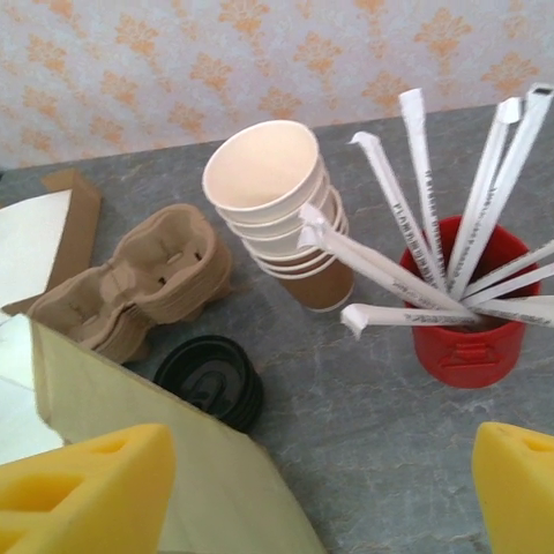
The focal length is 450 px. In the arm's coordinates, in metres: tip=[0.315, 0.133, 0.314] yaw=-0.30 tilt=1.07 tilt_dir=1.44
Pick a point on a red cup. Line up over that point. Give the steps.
Red cup: pixel (466, 360)
Going straight down, the gripper lands at: (434, 536)
Gap right in the picture ≈ 0.042 m
Gap up in the picture ≈ 0.104 m
Picture right, in the arm's axes = (cos(yaw), sin(yaw)) = (cos(-0.30), sin(-0.30)) = (0.955, -0.296)
Picture up, in the arm's axes = (-sin(yaw), cos(yaw)) = (0.296, 0.955)
Move = gap right * picture right + gap up * picture up = 0.042 * (0.955, -0.296) + 0.104 * (0.296, 0.955) = (0.071, 0.087) m
Target = tip + move = (0.315, 0.133) + (0.071, 0.087) = (0.386, 0.220) m
Length of the move = sqrt(0.071^2 + 0.087^2) = 0.112 m
Lined up before moving (within 0.02 m)? 0.112 >= 0.02, so no
